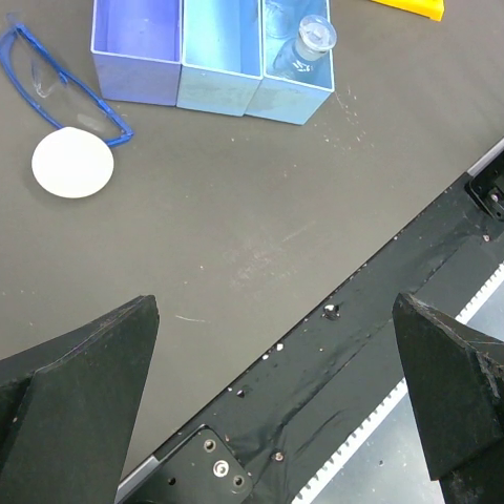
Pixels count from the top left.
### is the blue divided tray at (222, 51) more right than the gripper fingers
no

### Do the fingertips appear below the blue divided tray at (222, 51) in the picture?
yes

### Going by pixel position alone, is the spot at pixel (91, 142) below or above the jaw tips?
above

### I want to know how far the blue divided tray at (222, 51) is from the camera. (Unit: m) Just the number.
0.452

